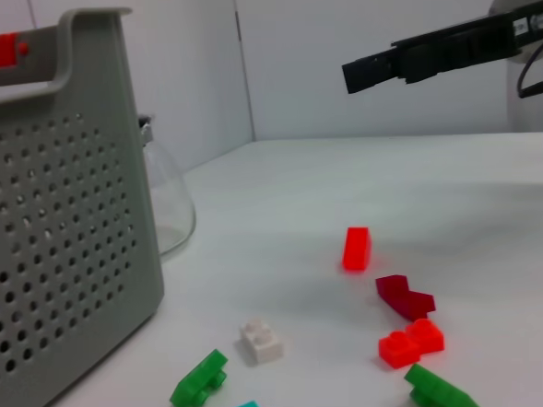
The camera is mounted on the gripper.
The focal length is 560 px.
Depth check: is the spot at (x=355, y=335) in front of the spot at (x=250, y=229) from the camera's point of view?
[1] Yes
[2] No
1
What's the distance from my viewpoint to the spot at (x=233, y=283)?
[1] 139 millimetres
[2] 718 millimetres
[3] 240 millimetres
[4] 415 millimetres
4
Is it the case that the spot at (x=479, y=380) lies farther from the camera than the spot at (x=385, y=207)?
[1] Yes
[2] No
2
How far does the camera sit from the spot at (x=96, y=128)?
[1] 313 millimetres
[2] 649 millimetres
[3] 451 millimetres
1
